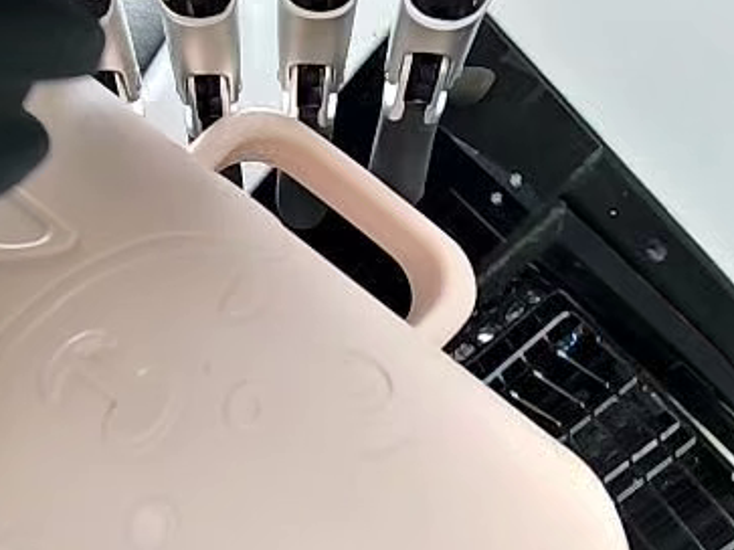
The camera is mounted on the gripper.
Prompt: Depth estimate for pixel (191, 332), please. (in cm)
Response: roughly 8.3 cm

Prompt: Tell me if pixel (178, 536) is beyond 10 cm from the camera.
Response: no

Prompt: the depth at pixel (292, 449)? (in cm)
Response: roughly 8.4 cm

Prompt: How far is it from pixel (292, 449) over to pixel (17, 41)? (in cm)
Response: roughly 5.8 cm

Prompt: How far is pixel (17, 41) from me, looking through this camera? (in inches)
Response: roughly 1.9 in

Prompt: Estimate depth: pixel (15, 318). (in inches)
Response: roughly 2.9 in

